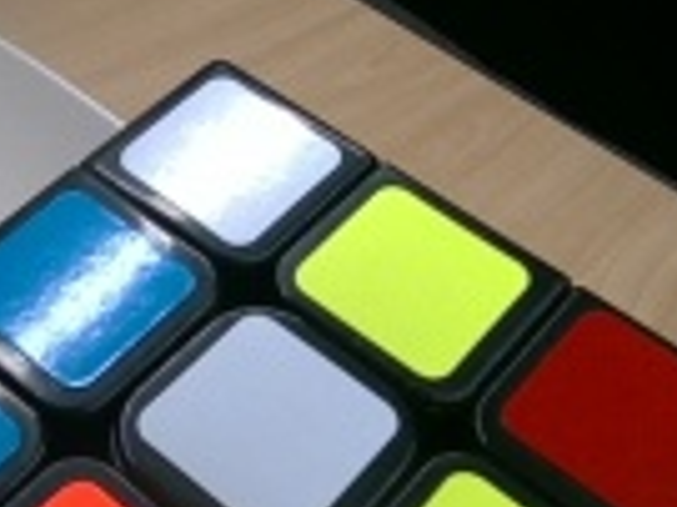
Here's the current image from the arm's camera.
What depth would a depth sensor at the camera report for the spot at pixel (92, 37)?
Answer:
Roughly 54.9 centimeters
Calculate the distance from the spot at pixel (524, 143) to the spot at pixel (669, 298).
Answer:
Roughly 10.8 centimeters
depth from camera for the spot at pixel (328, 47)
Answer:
Roughly 59.3 centimeters
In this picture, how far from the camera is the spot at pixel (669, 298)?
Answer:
Roughly 51.3 centimeters
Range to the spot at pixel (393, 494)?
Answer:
Roughly 7.6 centimeters
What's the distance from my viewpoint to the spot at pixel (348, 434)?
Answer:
Roughly 7.8 centimeters
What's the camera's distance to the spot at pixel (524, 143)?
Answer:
Roughly 57.2 centimeters
